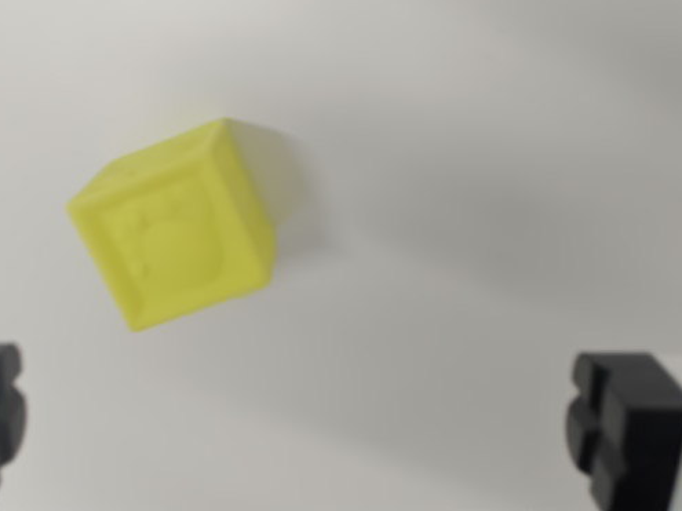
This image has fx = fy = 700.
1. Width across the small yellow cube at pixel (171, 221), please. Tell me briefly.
My estimate is 6.5 cm.
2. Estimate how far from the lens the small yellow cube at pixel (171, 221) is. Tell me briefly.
About 24.0 cm from the camera.
